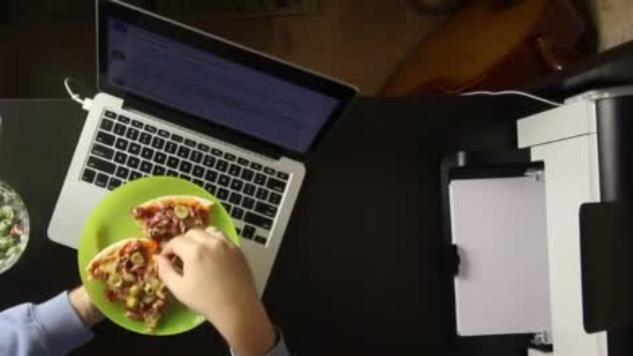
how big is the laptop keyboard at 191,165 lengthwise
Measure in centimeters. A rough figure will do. about 26 cm
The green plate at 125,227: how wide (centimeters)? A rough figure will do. about 20 cm
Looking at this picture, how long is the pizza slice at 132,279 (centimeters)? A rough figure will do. about 11 cm
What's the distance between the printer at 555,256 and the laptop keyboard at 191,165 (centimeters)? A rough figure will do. about 47 cm
